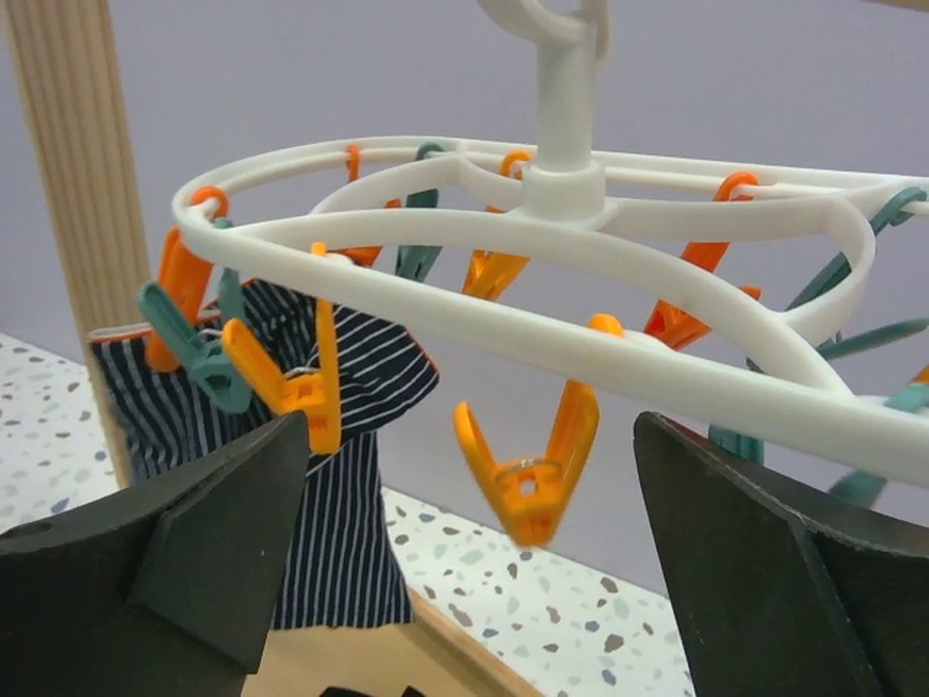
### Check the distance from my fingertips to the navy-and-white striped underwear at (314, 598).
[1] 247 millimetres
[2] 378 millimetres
[1]

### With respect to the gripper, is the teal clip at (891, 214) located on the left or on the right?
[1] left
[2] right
[2]

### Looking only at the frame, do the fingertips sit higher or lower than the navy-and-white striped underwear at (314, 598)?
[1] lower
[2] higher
[2]

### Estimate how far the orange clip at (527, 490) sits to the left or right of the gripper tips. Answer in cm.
Right: 1.4 centimetres

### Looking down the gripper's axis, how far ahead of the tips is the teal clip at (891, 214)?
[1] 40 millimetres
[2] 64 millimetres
[2]

